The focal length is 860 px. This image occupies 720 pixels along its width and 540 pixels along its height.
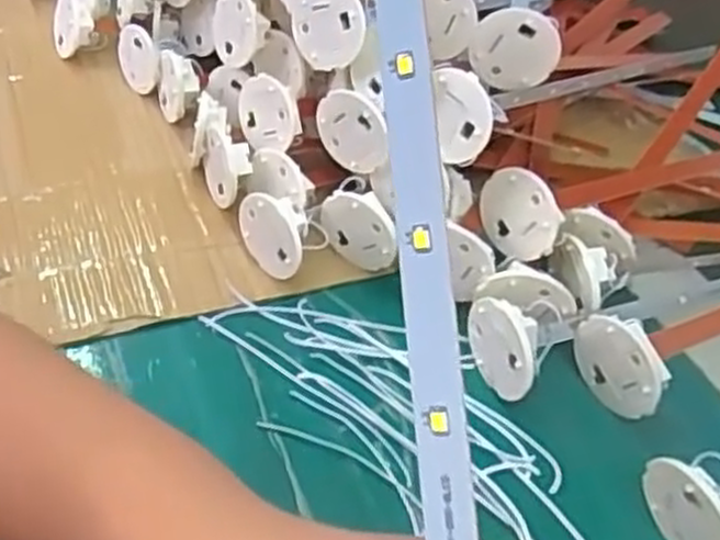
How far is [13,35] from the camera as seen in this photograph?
491 millimetres

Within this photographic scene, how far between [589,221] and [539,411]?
0.283 ft

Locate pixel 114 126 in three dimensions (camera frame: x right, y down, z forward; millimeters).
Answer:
(-131, -76, 439)

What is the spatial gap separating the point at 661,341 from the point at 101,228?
9.43 inches

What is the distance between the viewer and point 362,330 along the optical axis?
1.222 feet

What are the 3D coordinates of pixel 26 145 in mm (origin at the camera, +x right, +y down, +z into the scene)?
(-175, -65, 427)

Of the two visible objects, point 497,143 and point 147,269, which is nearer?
point 147,269

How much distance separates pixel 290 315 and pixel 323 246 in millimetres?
36

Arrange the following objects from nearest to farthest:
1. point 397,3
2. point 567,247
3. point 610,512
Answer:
1. point 397,3
2. point 610,512
3. point 567,247

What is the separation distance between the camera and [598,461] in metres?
0.346

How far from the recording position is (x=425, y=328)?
16.8 cm

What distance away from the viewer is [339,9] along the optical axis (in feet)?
1.167

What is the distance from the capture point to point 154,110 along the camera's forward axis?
1.484 feet

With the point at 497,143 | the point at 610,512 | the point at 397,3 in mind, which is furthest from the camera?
the point at 497,143

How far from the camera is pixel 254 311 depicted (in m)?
0.371

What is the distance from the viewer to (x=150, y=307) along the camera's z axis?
36.4cm

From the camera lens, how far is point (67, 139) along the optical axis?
429 millimetres

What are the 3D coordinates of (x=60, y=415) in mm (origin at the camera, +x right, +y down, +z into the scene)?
(-86, 42, 241)

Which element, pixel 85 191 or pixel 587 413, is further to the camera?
pixel 85 191

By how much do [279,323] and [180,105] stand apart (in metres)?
0.139

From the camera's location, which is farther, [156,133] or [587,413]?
[156,133]

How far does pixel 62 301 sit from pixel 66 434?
13.8 cm

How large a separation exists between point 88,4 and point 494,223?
27.2 centimetres
